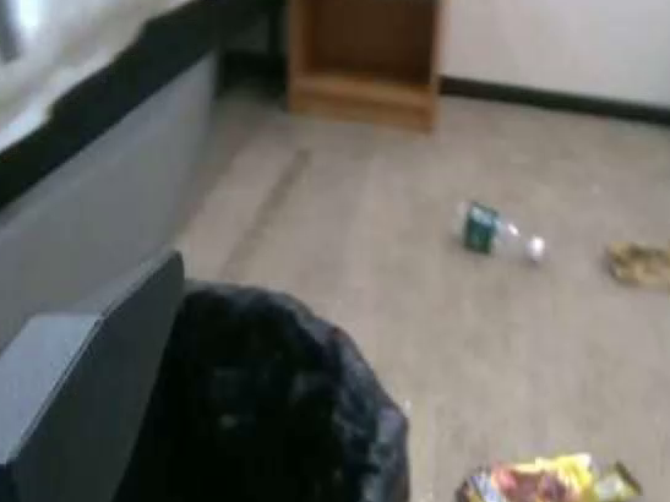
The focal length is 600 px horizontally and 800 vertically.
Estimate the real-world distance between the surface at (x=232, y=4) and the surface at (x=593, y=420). approximately 106 cm
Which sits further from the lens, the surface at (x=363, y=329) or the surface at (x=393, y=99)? the surface at (x=393, y=99)
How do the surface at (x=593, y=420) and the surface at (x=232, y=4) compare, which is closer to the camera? the surface at (x=593, y=420)
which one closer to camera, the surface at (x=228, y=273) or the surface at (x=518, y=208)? the surface at (x=228, y=273)
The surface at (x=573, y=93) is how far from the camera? approximately 182 cm
